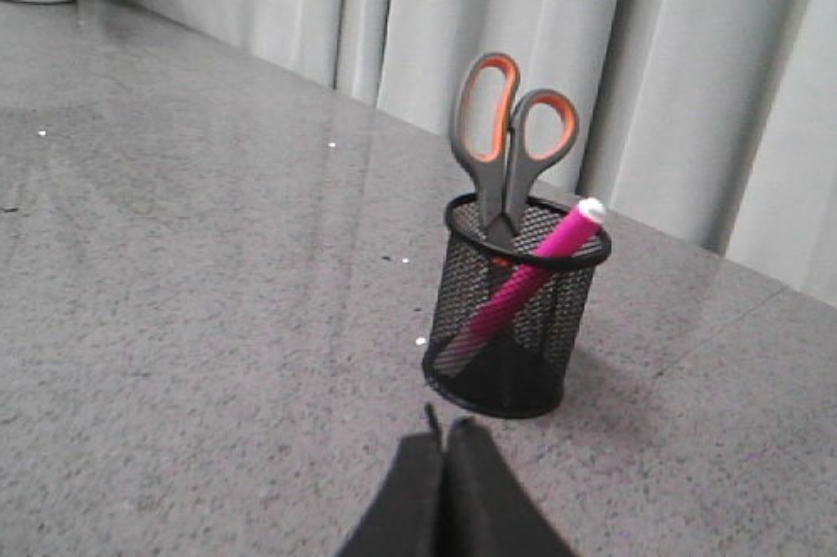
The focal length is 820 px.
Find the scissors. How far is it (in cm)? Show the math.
Position in the image: (504, 174)
Endpoints: (451, 120), (539, 173)
Size in pixels = √((539 - 451)² + (173 - 120)²) = 103 px
Physical size ≈ 5.7 cm
Depth = focal length · physical size / size in pixels = 820 · 5.7 / 103 = 45.4 cm
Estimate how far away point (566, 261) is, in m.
0.397
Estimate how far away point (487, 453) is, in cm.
10.4
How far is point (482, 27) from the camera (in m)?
0.848
